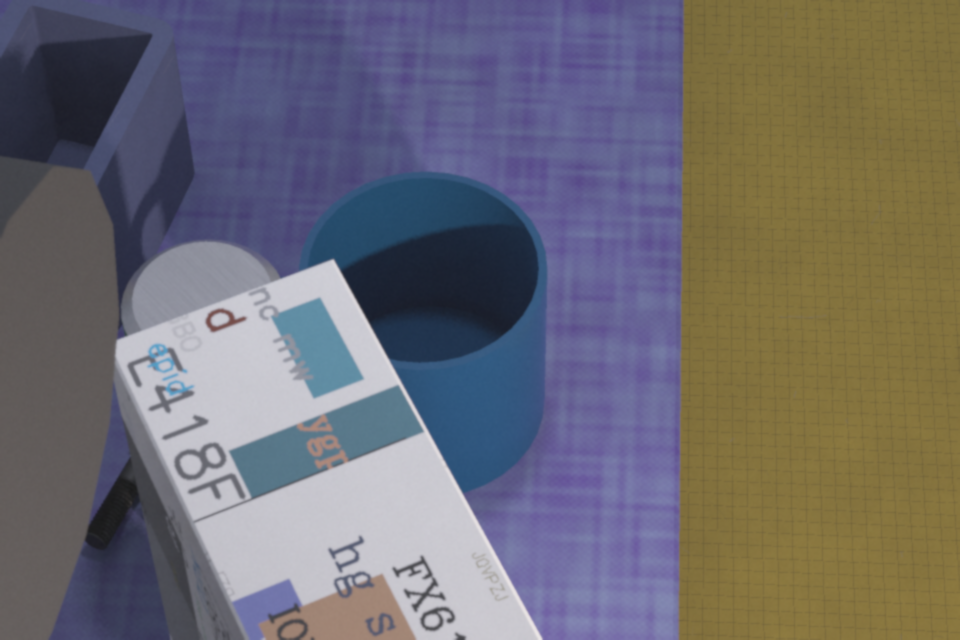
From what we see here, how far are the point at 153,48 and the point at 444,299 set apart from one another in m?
0.144

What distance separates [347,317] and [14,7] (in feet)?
1.279

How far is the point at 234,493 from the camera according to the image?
0.590 meters

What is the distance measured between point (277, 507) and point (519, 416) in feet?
1.090

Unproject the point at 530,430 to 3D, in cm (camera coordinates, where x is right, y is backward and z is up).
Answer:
(1.8, -93.3, -4.0)

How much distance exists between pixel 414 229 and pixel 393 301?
43 mm

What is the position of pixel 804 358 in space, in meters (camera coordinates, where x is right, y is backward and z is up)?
(0.245, -1.927, -0.029)

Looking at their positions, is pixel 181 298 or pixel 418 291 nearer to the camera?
pixel 181 298

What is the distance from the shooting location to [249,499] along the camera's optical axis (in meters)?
0.590

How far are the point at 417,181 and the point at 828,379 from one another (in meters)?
1.046

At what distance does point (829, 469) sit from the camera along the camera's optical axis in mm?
1869

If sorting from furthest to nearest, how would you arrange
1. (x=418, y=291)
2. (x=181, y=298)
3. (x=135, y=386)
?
(x=418, y=291) → (x=181, y=298) → (x=135, y=386)

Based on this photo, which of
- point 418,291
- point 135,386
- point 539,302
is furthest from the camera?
point 418,291

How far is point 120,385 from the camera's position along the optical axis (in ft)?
2.032

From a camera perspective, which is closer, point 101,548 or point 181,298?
point 181,298

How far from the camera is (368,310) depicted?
965 millimetres

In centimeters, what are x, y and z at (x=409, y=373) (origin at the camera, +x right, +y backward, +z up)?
(-2.4, -86.5, -1.8)

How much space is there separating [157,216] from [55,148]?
0.066 m

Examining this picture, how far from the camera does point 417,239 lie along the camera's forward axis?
94.1cm

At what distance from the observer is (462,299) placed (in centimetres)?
96.8

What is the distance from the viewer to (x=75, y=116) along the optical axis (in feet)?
3.319

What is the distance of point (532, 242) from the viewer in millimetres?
897
